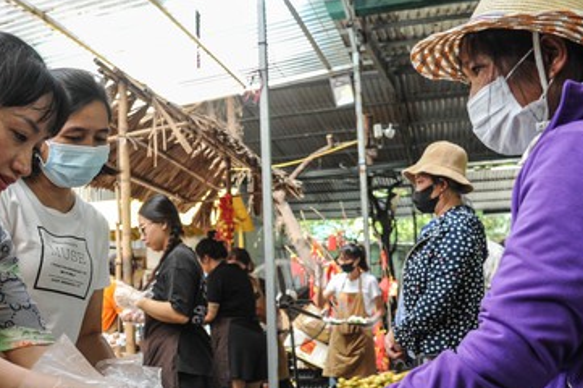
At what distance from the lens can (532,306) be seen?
1.23 m

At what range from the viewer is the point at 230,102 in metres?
12.3

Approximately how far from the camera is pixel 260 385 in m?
6.15

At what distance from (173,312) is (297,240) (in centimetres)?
752

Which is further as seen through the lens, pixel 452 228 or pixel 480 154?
pixel 480 154

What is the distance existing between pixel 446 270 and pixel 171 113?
465 cm

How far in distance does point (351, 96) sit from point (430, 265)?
26.1 ft

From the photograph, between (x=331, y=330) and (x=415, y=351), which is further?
(x=331, y=330)

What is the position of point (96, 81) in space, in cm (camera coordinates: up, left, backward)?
(44, 77, -261)

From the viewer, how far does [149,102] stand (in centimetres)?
724

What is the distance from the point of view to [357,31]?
30.8 ft

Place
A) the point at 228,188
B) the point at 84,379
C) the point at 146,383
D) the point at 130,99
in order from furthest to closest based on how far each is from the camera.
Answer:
the point at 228,188, the point at 130,99, the point at 146,383, the point at 84,379

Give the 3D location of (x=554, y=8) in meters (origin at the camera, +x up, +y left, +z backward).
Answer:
(0.41, -0.58, -1.61)

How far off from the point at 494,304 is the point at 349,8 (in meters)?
7.87

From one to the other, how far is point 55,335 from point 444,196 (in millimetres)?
3002

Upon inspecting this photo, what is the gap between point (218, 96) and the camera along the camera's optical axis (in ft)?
39.3

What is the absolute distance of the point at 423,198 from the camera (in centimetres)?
478

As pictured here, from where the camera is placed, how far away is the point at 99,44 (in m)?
9.71

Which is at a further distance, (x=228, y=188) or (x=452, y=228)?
(x=228, y=188)

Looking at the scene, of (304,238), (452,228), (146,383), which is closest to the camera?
(146,383)

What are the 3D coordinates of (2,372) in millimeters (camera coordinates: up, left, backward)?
(-382, 620, -1345)

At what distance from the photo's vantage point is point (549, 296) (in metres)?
1.22

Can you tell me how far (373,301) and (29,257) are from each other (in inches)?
272
